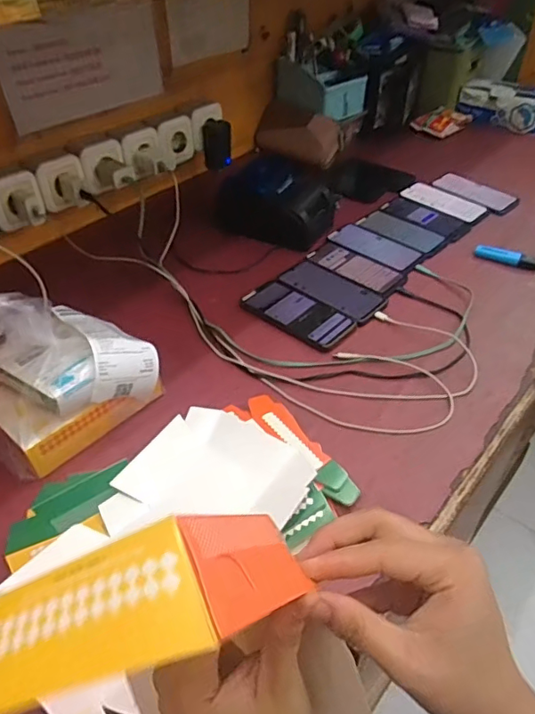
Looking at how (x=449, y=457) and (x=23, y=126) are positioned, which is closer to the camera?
(x=449, y=457)

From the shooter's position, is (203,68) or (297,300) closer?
(297,300)

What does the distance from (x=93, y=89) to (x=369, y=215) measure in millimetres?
540

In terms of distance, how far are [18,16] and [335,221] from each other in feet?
2.238

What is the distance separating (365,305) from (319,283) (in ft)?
0.285

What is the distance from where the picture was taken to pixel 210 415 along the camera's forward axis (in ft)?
1.964

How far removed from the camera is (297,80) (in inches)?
47.50

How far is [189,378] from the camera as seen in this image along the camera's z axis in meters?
0.704

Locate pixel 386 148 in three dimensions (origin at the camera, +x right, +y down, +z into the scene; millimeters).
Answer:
(295, -512, 1313)

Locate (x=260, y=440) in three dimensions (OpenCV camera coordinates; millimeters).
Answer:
(-7, 92, 573)

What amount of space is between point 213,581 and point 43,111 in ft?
2.995

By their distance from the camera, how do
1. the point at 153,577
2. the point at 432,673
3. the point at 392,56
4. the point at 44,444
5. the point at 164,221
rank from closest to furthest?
the point at 153,577
the point at 432,673
the point at 44,444
the point at 164,221
the point at 392,56

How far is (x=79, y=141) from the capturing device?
3.118 feet

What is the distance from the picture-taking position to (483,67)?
1512mm

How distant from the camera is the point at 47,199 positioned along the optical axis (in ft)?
2.929

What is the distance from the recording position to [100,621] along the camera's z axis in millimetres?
178

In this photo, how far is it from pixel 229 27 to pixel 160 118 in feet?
0.834

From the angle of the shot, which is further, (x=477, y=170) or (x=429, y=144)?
(x=429, y=144)

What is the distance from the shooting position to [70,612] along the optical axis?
18.6 cm

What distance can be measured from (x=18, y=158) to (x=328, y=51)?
0.737m

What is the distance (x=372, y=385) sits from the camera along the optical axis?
2.262 ft

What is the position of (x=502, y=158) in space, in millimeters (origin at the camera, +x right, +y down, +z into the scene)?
(534, -447, 1202)

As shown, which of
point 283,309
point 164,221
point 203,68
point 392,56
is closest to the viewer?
point 283,309
